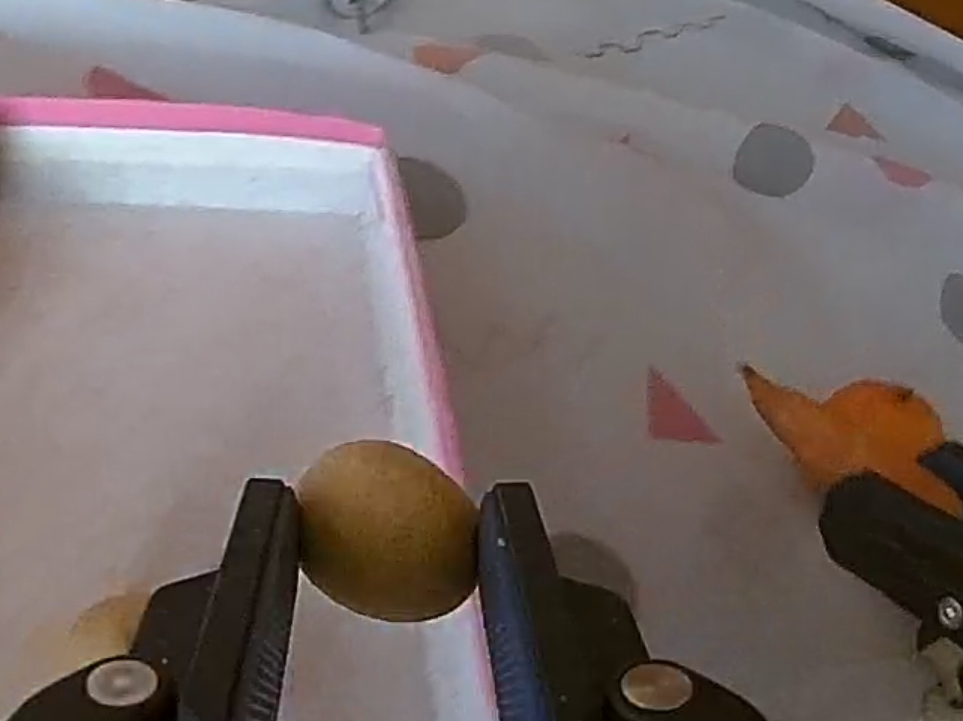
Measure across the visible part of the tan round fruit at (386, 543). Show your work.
Physical size ≈ 2.4 cm
Edge pixels: (386, 441), (386, 619)
Size in pixels = 619 − 441 = 178 px
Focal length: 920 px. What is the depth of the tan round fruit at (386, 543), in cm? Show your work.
Distance = focal length × physical size ÷ size in pixels = 920 × 2.4 ÷ 178 = 12.4 cm
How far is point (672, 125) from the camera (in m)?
0.30
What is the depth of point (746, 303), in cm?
26.8
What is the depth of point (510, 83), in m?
0.29
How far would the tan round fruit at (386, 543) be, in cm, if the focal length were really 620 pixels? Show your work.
Distance = focal length × physical size ÷ size in pixels = 620 × 2.4 ÷ 178 = 8.4 cm
